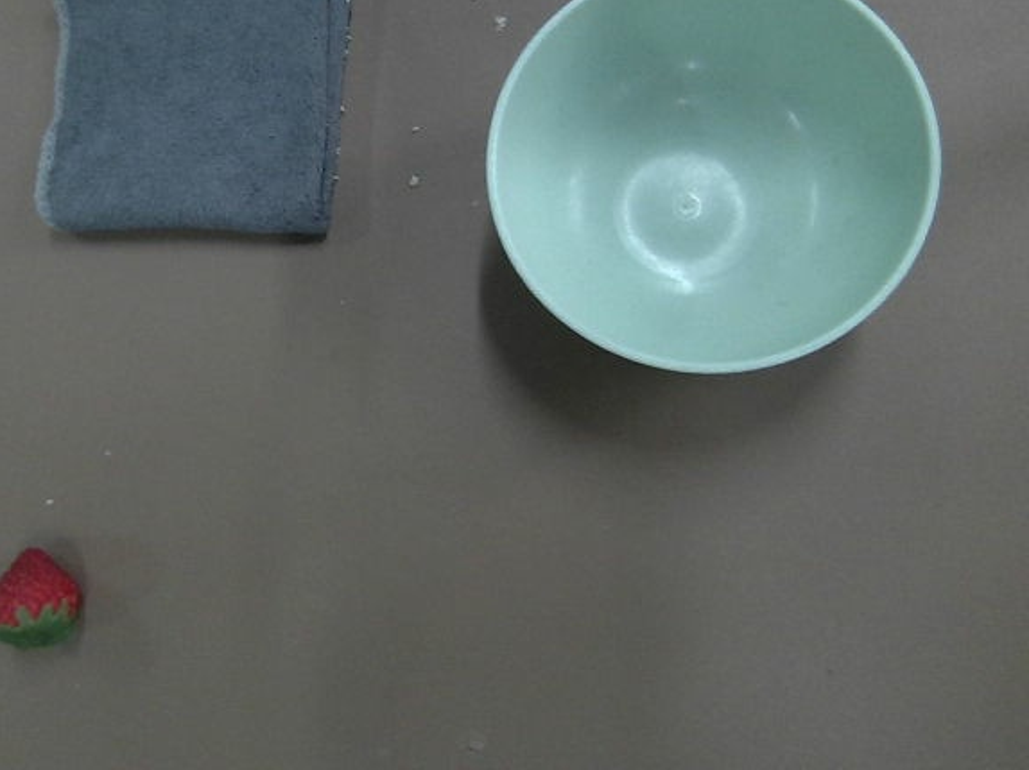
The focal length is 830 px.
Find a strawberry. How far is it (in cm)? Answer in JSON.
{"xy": [34, 598], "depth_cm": 30.5}
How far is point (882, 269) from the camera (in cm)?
24.7
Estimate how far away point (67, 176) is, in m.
0.339
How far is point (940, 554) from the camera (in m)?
0.281
